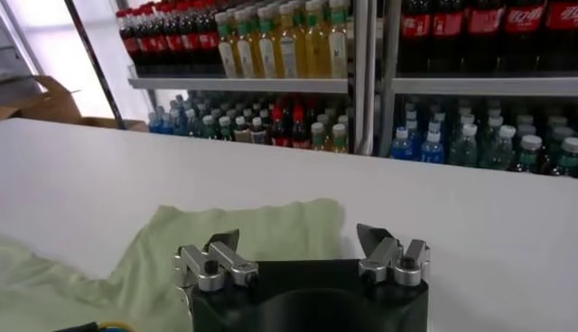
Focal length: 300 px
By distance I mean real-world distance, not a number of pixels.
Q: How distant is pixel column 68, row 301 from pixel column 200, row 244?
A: ~9.4 cm
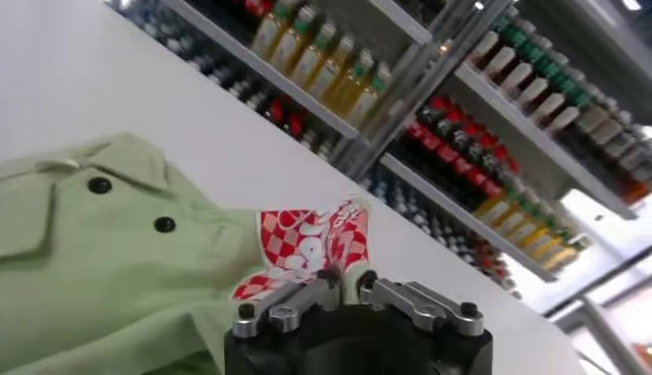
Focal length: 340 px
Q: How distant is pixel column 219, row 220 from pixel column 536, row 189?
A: ~132.9 cm
